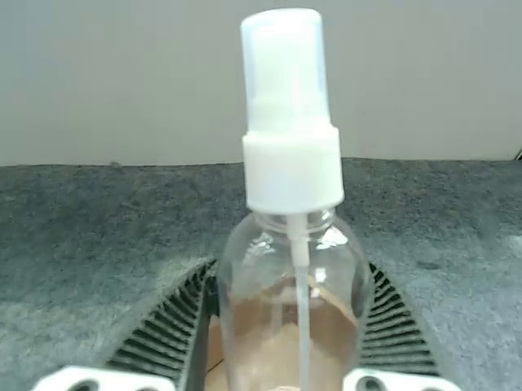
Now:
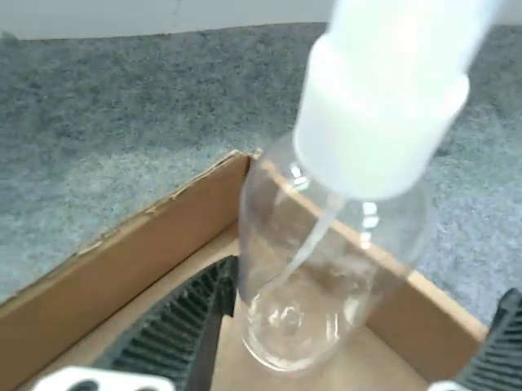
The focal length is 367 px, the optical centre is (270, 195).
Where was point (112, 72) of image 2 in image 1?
[189, 194]
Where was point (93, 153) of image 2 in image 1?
[177, 257]
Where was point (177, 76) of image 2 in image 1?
[235, 198]
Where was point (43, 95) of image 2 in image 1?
[142, 211]
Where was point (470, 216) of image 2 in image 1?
[457, 319]
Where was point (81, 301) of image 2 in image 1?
hidden
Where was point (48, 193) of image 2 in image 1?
[147, 286]
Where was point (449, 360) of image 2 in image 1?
out of view
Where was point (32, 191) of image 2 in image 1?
[135, 284]
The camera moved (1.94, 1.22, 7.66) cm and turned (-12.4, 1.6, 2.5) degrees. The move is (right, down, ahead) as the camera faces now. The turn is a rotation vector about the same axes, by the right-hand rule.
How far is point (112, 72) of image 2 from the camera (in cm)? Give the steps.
Match in image 1: (189, 194)
Lens distortion: small
Corrected for the turn = (189, 194) rotated by (12.4, -1.6, -2.5) degrees = (174, 117)
Shift in x = 174 - 112 = 62 px
Pixels from centre = 174 - 270 = -96 px
Depth = (focal length * move right - pixels from centre * move ahead) / shift = (367 * 1.94 - (-96) * 7.66) / 62 = (711.98 - (-735.36)) / 62 = 1447.34 / 62 = 23.3 cm
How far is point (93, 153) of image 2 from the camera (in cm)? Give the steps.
Match in image 1: (177, 257)
Lens distortion: small
Corrected for the turn = (177, 257) rotated by (12.4, -1.6, -2.5) degrees = (168, 181)
Shift in x = 168 - 93 = 75 px
Pixels from centre = 168 - 270 = -102 px
Depth = (focal length * move right - pixels from centre * move ahead) / shift = (367 * 1.94 - (-102) * 7.66) / 75 = (711.98 - (-781.32)) / 75 = 1493.3 / 75 = 19.9 cm
